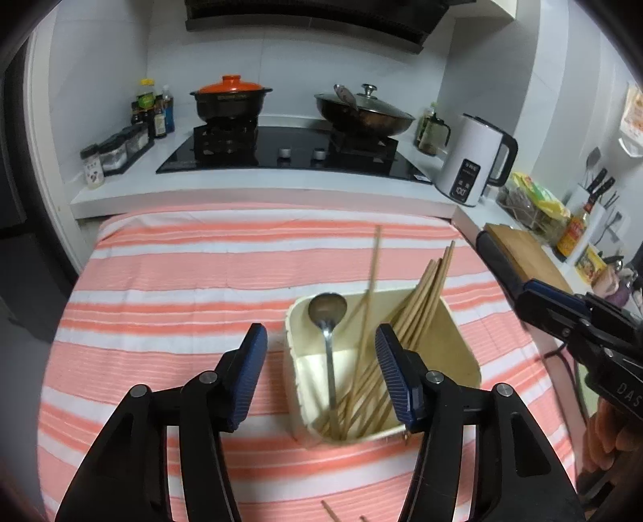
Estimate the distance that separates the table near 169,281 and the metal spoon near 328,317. ~10.9 inches.
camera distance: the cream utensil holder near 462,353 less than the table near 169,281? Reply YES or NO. YES.
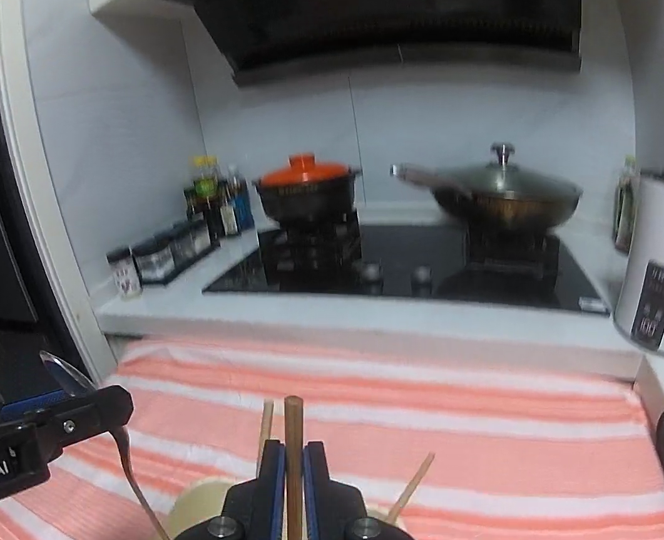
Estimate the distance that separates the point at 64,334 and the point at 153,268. ~10.5 inches.
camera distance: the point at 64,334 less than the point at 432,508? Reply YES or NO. NO.
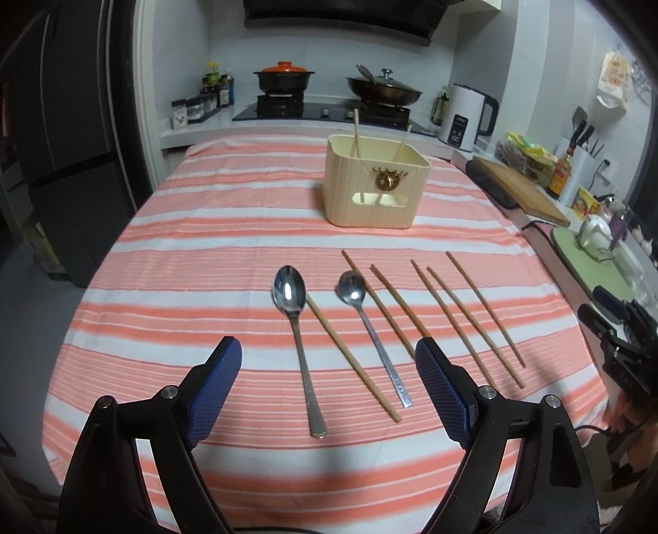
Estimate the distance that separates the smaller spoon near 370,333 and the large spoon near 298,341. ~3.3 inches.
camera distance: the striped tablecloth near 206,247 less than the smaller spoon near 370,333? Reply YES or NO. NO.
